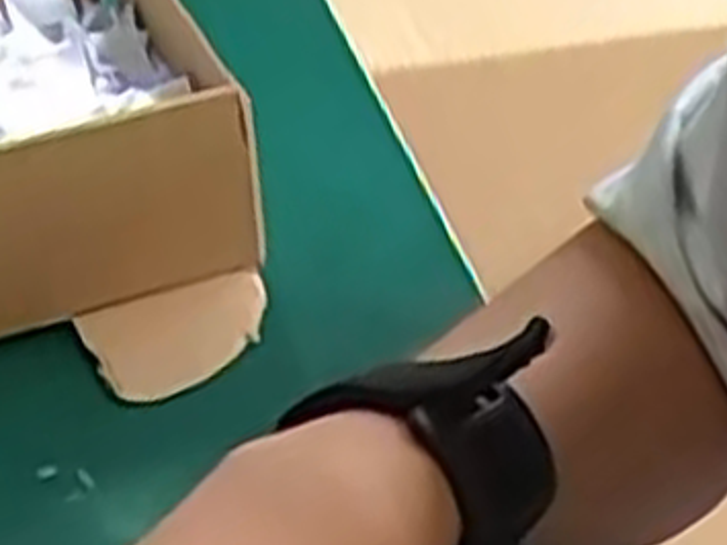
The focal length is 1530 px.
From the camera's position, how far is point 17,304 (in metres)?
0.512

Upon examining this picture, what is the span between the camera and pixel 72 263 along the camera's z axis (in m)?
0.517

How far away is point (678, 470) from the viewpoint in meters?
0.414

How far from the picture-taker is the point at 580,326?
388 mm

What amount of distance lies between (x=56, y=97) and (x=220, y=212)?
0.076 metres

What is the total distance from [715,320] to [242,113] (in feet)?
0.614

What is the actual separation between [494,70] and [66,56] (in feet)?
1.067

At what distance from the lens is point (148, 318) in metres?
0.526

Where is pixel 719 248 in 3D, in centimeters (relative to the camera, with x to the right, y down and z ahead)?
(8.9, -0.6, 38.5)

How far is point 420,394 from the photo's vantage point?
0.317 meters

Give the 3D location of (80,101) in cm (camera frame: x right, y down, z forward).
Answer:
(-10.3, -6.2, 55.5)

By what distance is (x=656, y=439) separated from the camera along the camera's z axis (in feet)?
1.315

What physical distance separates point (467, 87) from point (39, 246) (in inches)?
15.01

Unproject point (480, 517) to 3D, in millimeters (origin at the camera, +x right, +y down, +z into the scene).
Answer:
(24, 51, 321)

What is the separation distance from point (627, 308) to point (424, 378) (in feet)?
0.308

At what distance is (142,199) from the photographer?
20.34 inches

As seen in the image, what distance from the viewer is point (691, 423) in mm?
413

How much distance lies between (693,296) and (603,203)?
0.042m
